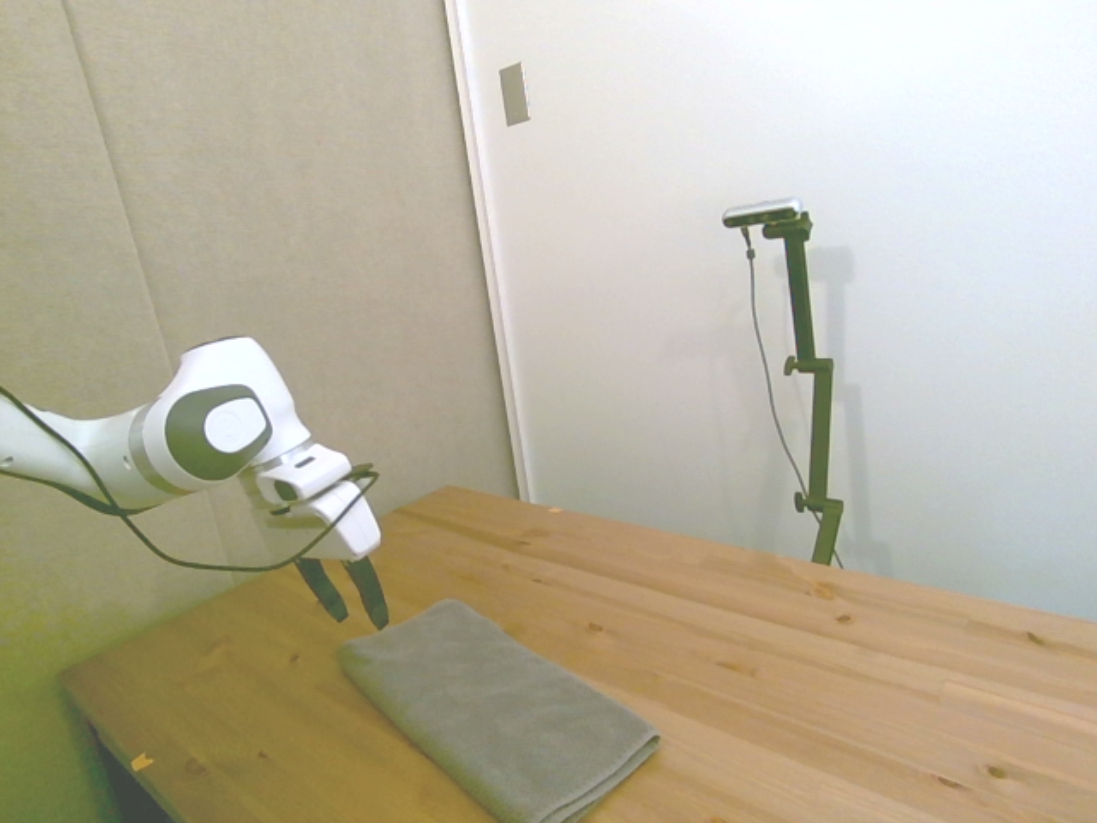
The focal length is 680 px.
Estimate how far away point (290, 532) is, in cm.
74.0
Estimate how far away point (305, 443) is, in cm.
70.5
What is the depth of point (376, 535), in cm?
68.2
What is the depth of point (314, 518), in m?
0.695
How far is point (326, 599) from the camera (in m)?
0.785
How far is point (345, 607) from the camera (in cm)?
80.1
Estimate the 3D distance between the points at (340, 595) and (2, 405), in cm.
38.6
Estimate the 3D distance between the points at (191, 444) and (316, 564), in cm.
25.3
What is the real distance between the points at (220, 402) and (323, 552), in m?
0.199
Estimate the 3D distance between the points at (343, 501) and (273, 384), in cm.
13.8
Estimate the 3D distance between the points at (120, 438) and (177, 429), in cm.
6.6
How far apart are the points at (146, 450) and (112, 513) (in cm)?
11.3
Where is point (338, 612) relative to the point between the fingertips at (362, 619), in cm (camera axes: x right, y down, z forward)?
-3.4, -0.1, 2.3
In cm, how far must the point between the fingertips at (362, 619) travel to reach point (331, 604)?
4.6
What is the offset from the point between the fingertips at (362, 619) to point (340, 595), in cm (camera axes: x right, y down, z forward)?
-3.4, -2.0, 2.7
